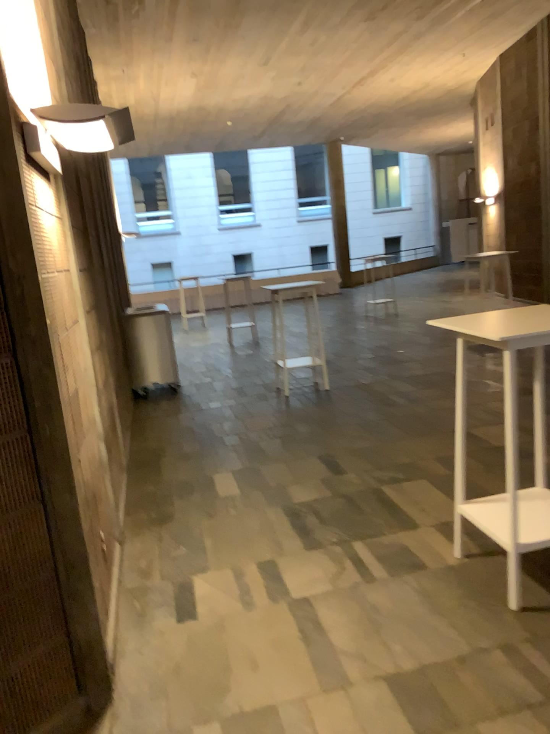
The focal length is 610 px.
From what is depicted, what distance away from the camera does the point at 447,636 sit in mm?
2406

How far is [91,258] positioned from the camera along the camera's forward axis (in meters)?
4.34

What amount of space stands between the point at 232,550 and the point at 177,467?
1454 millimetres

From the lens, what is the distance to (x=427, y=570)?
9.46 ft

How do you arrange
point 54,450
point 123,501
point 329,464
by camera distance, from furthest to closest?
point 329,464 > point 123,501 > point 54,450

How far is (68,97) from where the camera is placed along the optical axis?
3.68 m

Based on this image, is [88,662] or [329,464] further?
[329,464]

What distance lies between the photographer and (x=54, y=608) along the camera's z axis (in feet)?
6.94

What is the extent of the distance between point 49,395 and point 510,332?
1.73 meters

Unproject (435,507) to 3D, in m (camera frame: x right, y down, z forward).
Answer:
(0.93, 0.86, 3.50)

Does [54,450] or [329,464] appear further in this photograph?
[329,464]

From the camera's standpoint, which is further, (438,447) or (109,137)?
(438,447)

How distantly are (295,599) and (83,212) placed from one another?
2.85 meters

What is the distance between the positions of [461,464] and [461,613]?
2.67ft

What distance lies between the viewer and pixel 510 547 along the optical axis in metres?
2.55

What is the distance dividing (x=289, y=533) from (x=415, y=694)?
4.47 feet

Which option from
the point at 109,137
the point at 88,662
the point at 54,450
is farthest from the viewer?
the point at 109,137

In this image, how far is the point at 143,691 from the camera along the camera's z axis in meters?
2.29

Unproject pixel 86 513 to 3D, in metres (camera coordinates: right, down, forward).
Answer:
(-0.74, 0.61, 2.40)

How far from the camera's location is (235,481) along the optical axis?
4.26 meters

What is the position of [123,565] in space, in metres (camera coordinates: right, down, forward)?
(-0.79, 1.08, 3.19)

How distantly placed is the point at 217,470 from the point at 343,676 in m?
2.38

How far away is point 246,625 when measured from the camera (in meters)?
2.62
